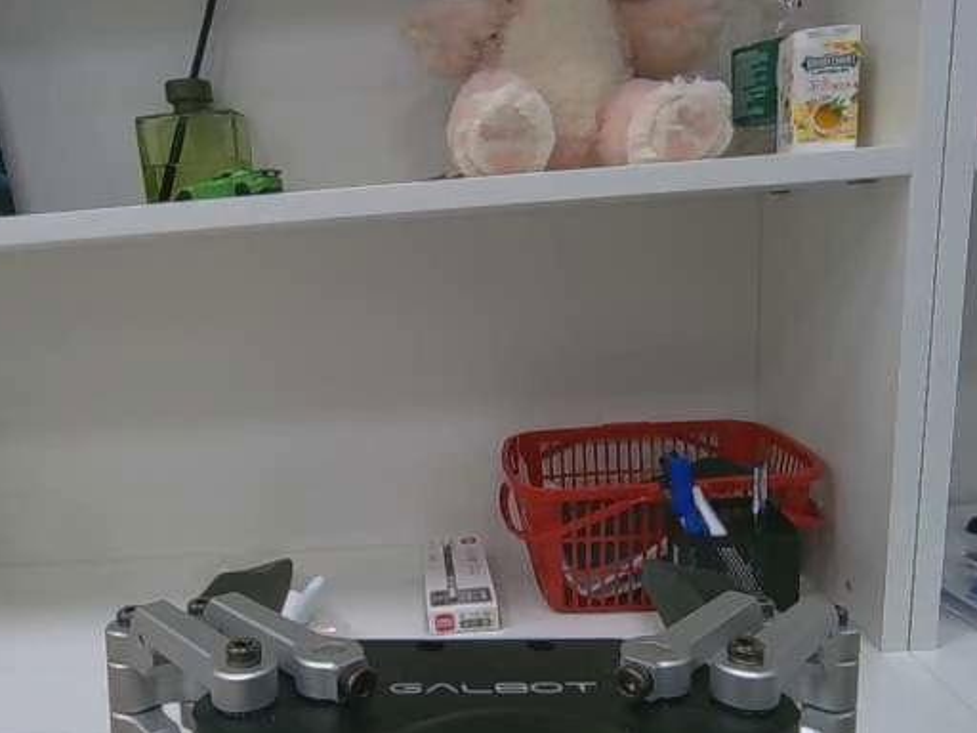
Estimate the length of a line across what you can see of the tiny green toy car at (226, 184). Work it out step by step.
True span ~ 7.1 cm
Edges: (188, 188), (282, 179)
Span in the image = sqrt((282 - 188)**2 + (188 - 179)**2) = 94 px
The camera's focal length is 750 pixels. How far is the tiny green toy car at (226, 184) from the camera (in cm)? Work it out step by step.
Distance from the camera = focal length * true span / span in the image = 750 * 7.1 / 94 = 56.6 cm
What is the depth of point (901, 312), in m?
0.479
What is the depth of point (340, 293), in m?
0.724
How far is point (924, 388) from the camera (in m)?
0.488
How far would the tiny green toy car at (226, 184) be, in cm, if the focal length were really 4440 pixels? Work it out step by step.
Distance from the camera = focal length * true span / span in the image = 4440 * 7.1 / 94 = 335.4 cm
